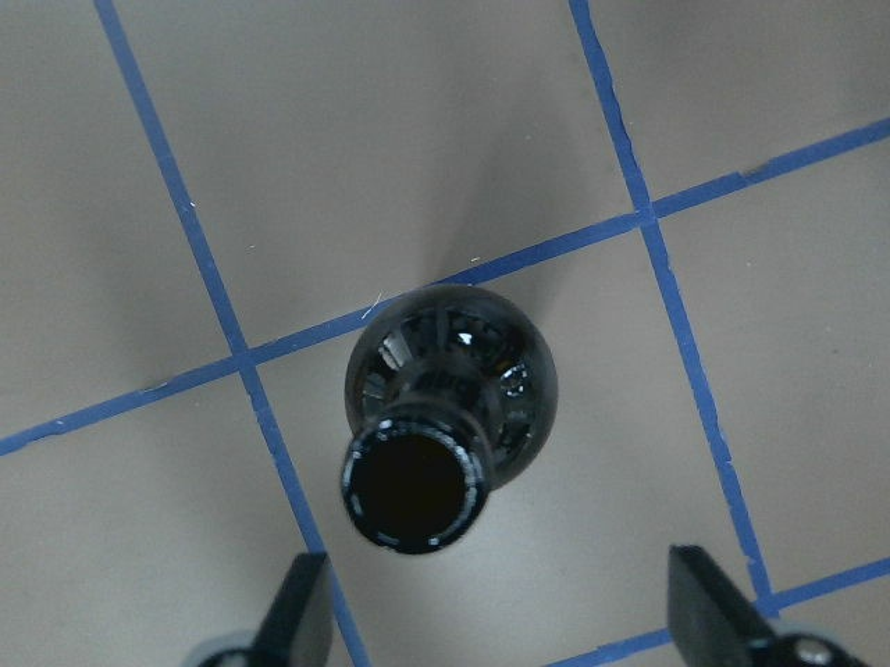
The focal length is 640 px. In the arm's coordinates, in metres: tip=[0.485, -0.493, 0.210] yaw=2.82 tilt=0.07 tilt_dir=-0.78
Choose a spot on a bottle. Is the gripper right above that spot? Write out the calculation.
Bottle: pixel (449, 374)
Where the gripper would land: (495, 497)
Offset right in the picture ≈ -0.013 m
Offset up in the picture ≈ 0.045 m
Picture right, in the arm's axes = (cos(yaw), sin(yaw)) = (cos(2.82), sin(2.82)) = (-0.949, 0.316)
Picture up, in the arm's axes = (-sin(yaw), cos(yaw)) = (-0.316, -0.949)
Move = offset right * picture right + offset up * picture up = -0.013 * (-0.949, 0.316) + 0.045 * (-0.316, -0.949) = (-0.002, -0.047) m
Target = tip + move = (0.485, -0.493) + (-0.002, -0.047) = (0.483, -0.540) m
Length of the move = sqrt((-0.002)^2 + (-0.047)^2) = 0.047 m
Lined up (within 0.02 m)? 0.047 >= 0.02, so no
